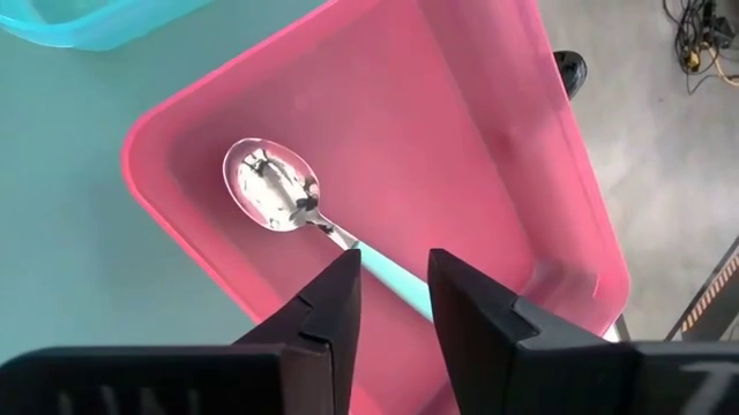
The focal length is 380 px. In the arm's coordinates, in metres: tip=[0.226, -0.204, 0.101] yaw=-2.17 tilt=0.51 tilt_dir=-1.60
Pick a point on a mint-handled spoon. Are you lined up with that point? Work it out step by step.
Mint-handled spoon: at (271, 186)
Where the gripper would land: (305, 227)
Gap right in the picture ≈ -0.020 m
Gap up in the picture ≈ 0.022 m
Picture right, in the arm's axes = (cos(yaw), sin(yaw)) = (cos(-2.17), sin(-2.17)) = (-0.564, -0.826)
Picture up, in the arm's axes = (-sin(yaw), cos(yaw)) = (0.826, -0.564)
Move = gap right × picture right + gap up × picture up = -0.020 × (-0.564, -0.826) + 0.022 × (0.826, -0.564) = (0.029, 0.004) m
Target = tip + move = (0.226, -0.204) + (0.029, 0.004) = (0.255, -0.200) m
Distance to move = √(0.029² + 0.004²) = 0.029 m
Lined up (within 0.02 m)? 0.029 ≥ 0.02, so no
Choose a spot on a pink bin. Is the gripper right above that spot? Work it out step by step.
Pink bin: at (508, 173)
Where the gripper would land: (305, 227)
Gap right in the picture ≈ 0.152 m
Gap up in the picture ≈ 0.030 m
Picture right, in the arm's axes = (cos(yaw), sin(yaw)) = (cos(-2.17), sin(-2.17)) = (-0.564, -0.826)
Picture up, in the arm's axes = (-sin(yaw), cos(yaw)) = (0.826, -0.564)
Move = gap right × picture right + gap up × picture up = 0.152 × (-0.564, -0.826) + 0.030 × (0.826, -0.564) = (-0.061, -0.142) m
Target = tip + move = (0.226, -0.204) + (-0.061, -0.142) = (0.165, -0.346) m
Distance to move = √((-0.061)² + (-0.142)²) = 0.155 m
Lined up (within 0.02 m)? 0.155 ≥ 0.02, so no
